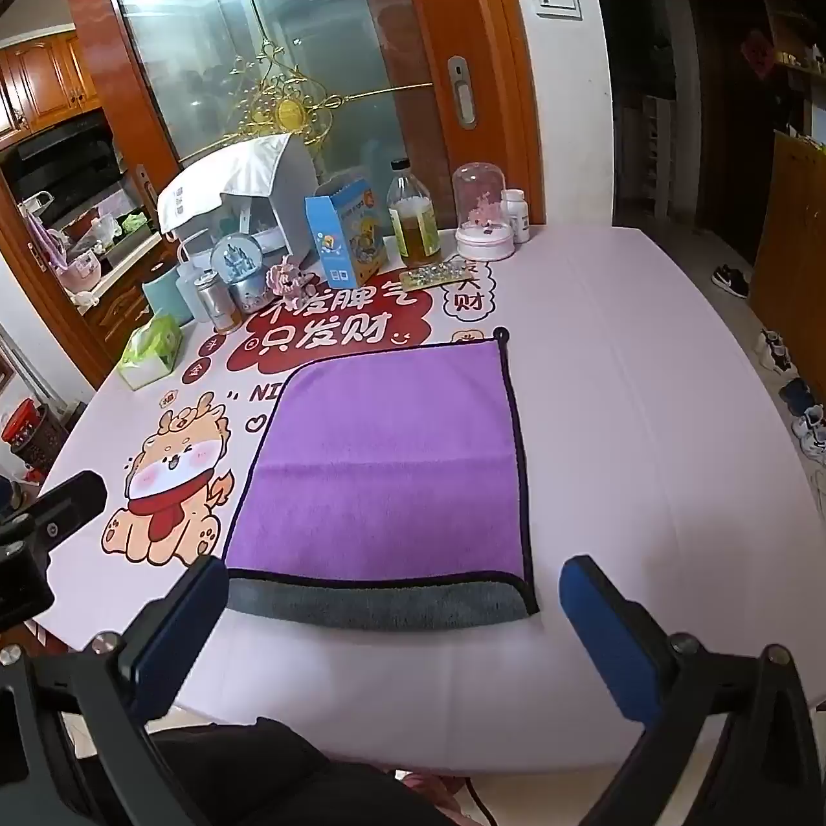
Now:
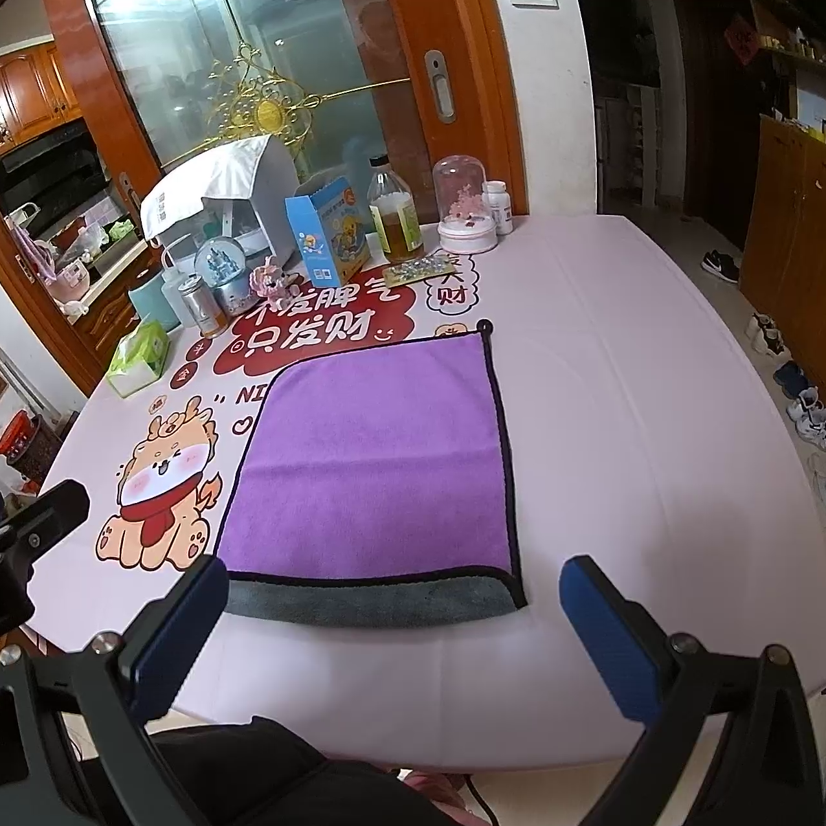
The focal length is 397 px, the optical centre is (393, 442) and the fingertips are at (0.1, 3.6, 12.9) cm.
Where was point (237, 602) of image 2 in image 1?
[246, 601]
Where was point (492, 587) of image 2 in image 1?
[504, 593]
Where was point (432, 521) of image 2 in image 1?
[444, 525]
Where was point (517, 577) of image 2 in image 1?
[530, 583]
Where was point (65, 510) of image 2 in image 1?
[82, 500]
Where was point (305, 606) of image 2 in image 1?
[315, 607]
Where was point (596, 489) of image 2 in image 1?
[606, 497]
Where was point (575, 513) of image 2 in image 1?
[584, 520]
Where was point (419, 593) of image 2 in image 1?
[431, 597]
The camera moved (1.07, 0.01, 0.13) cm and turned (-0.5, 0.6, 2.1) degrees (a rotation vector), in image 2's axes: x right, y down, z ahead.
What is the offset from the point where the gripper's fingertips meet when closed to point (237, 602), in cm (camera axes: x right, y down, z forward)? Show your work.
Same point in image 1: (246, 601)
Lens distortion: too large to triangulate
Depth ≈ 32.1 cm
Right of the camera ≈ -14.2 cm
Down from the camera ≈ 14.6 cm
From the fingertips = (right, down, depth) − fingertips = (-14.2, 14.6, 32.1) − (0.1, 3.6, 12.9) = (-14.3, 11.0, 19.2) cm
Between the fingers? no
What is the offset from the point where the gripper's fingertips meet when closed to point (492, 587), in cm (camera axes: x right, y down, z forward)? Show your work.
Same point in image 1: (504, 593)
Lens distortion: too large to triangulate
Depth ≈ 28.2 cm
Right of the camera ≈ 7.5 cm
Down from the camera ≈ 11.0 cm
From the fingertips = (right, down, depth) − fingertips = (7.5, 11.0, 28.2) − (0.1, 3.6, 12.9) = (7.4, 7.4, 15.3) cm
Between the fingers? no
